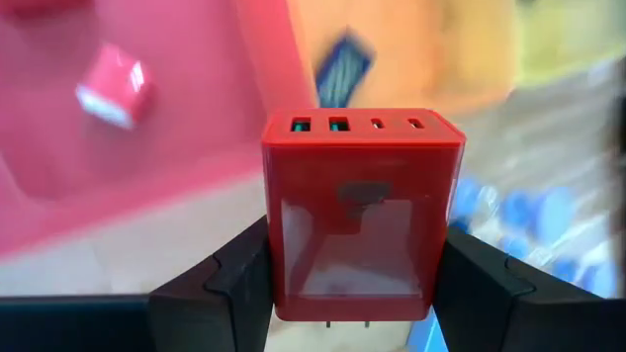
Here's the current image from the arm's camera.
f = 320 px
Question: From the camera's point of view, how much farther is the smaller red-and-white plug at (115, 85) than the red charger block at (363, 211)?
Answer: The difference in camera distance, the smaller red-and-white plug at (115, 85) minus the red charger block at (363, 211), is 12.0 centimetres.

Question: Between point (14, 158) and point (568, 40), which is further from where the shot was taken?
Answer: Of the two, point (568, 40) and point (14, 158), the farther is point (568, 40).

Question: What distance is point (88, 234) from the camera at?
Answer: Seen from the camera, point (88, 234) lies at a depth of 21.8 centimetres.

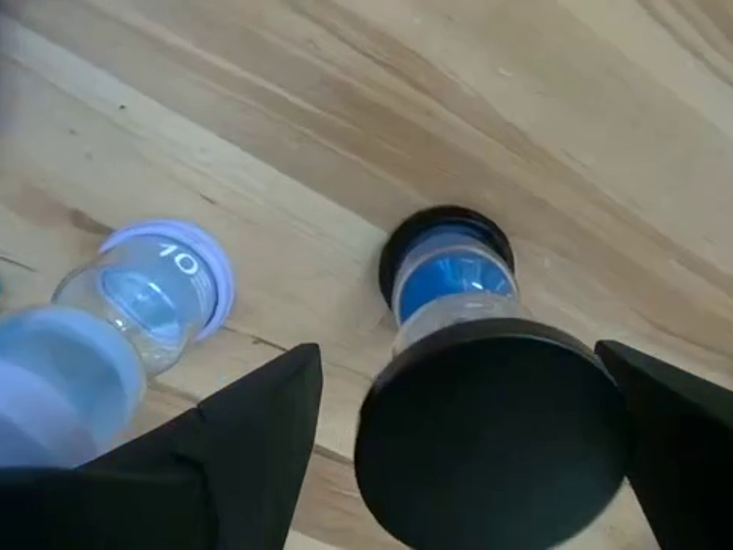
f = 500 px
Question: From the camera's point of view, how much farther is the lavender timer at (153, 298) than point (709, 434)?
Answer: The difference in camera distance, the lavender timer at (153, 298) minus point (709, 434), is 6.8 centimetres.

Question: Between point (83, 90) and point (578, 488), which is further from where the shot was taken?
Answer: Of the two, point (578, 488) and point (83, 90), the farther is point (83, 90).

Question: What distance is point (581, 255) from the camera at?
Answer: Seen from the camera, point (581, 255) lies at a depth of 17.3 centimetres.

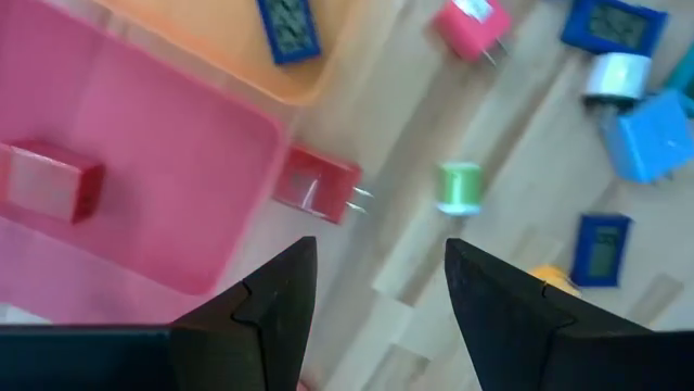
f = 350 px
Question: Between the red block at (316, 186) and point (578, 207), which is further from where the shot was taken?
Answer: Of the two, point (578, 207) and the red block at (316, 186), the farther is point (578, 207).

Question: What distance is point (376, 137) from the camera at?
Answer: Seen from the camera, point (376, 137) lies at a depth of 27.5 centimetres.

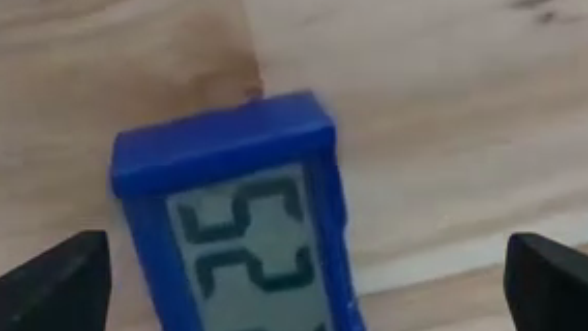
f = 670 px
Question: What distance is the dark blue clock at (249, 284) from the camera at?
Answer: Seen from the camera, the dark blue clock at (249, 284) lies at a depth of 10.8 centimetres.

